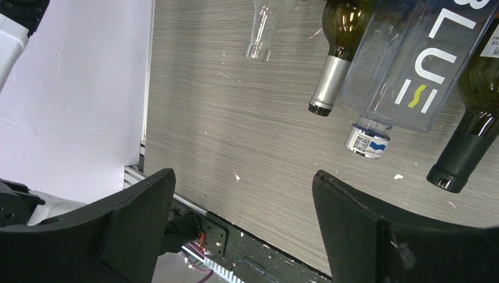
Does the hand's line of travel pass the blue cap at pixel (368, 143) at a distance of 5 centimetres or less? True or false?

False.

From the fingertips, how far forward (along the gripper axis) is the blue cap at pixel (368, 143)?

~5.6 centimetres.

